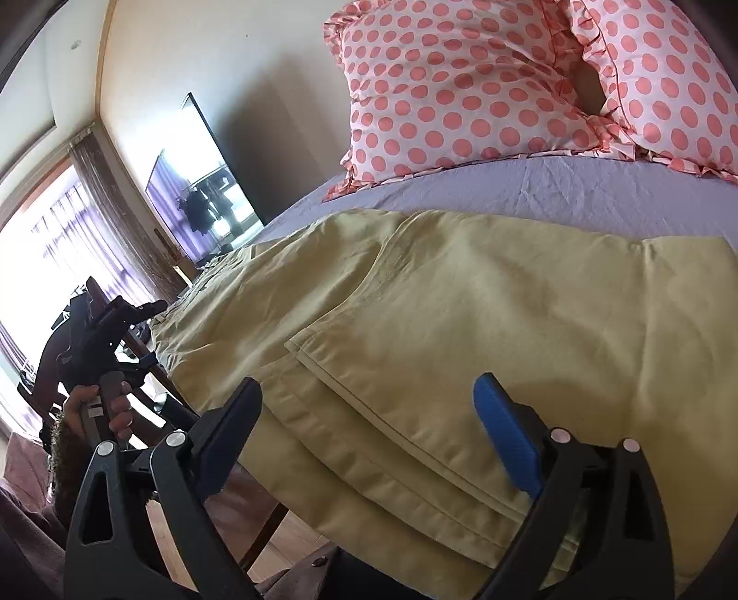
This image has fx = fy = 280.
which is deeper pixel (502, 404) or pixel (297, 452)
pixel (297, 452)
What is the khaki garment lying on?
The khaki garment is lying on a bed with a lilac sheet.
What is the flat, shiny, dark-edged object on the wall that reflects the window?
It is a flat-screen television.
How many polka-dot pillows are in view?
Two.
